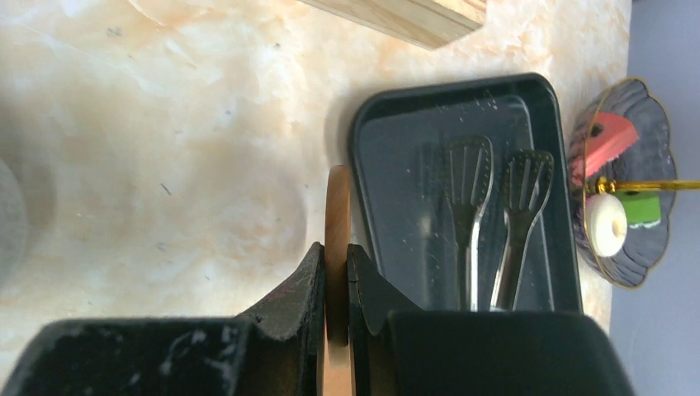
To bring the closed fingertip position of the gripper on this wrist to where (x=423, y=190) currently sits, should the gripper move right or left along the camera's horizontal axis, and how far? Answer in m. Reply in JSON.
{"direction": "right", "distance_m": 0.062}

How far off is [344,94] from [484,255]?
0.639 feet

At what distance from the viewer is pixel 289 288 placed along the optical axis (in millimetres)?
95

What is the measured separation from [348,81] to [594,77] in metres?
0.347

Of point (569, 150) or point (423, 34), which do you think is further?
point (569, 150)

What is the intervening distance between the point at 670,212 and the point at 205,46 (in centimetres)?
57.0

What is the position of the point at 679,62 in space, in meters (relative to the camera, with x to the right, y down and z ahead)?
(0.443, -0.186, 0.476)

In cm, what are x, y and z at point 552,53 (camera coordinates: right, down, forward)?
(21.6, -15.7, 37.7)

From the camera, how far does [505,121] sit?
1.111ft

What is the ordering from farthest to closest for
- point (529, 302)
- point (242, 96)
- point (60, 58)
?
point (529, 302)
point (242, 96)
point (60, 58)

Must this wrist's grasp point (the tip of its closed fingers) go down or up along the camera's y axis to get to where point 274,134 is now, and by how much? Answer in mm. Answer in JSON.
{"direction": "up", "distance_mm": 62}

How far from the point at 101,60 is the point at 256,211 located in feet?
0.365

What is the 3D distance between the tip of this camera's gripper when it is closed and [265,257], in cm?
9.0

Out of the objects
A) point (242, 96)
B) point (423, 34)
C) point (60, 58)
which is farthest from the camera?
point (423, 34)

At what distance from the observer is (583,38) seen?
1.341 ft

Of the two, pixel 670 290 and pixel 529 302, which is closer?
pixel 529 302

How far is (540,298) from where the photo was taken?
37.4cm

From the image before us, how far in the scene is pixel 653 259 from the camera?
0.438 meters

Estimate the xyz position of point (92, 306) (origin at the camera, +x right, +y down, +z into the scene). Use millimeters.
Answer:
(-131, 54, 178)

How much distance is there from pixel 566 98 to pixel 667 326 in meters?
0.339

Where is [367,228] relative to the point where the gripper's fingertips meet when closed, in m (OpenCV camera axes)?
(0.016, -0.002, 0.089)

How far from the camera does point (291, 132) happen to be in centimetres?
23.0

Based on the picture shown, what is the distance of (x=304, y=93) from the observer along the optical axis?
0.234 metres

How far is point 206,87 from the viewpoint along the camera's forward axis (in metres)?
0.204

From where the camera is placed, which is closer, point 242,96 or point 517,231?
point 242,96

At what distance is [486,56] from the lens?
32.4 cm

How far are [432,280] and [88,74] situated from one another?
0.867 feet
